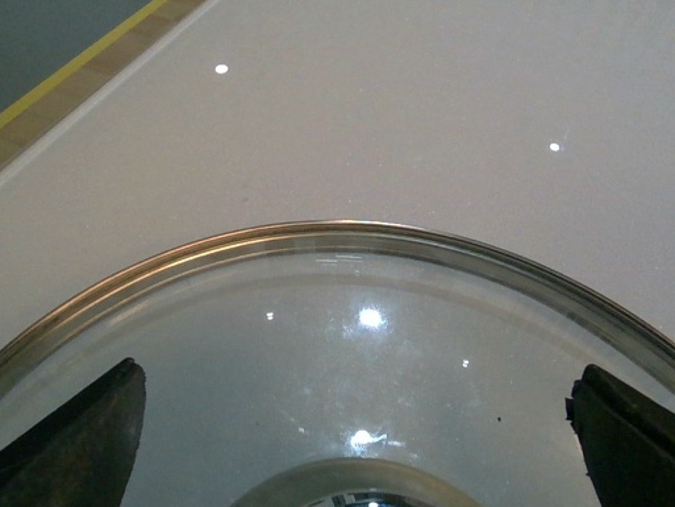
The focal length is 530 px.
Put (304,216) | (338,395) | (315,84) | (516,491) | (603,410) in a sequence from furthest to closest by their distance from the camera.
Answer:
(315,84) → (304,216) → (338,395) → (516,491) → (603,410)

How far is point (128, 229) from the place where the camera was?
0.635 feet

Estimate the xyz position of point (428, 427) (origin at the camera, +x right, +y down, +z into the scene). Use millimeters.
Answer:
(26, 51, 154)

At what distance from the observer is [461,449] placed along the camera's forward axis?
5.78 inches

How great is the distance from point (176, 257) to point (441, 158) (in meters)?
0.12

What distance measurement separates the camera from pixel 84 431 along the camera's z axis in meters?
0.08

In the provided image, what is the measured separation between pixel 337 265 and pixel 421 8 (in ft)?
0.67

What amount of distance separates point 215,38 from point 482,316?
21.2cm

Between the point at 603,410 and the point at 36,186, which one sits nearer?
the point at 603,410

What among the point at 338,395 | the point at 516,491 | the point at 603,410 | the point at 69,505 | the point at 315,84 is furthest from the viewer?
the point at 315,84

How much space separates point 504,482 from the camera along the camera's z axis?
0.14m

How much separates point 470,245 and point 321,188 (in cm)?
6.4

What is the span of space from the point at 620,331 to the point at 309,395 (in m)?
0.10

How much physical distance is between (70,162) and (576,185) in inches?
8.36

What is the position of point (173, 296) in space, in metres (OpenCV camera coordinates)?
(-0.056, 0.015, 0.176)

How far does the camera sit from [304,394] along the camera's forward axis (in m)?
0.16

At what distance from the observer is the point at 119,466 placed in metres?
0.09

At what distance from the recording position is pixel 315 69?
0.891 ft

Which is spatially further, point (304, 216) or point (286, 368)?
point (304, 216)

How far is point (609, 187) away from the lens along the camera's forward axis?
22.1 cm

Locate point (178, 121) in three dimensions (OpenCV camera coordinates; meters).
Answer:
(-0.073, -0.061, 0.240)

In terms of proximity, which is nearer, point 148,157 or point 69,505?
point 69,505

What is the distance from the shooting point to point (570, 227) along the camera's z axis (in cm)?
20.4
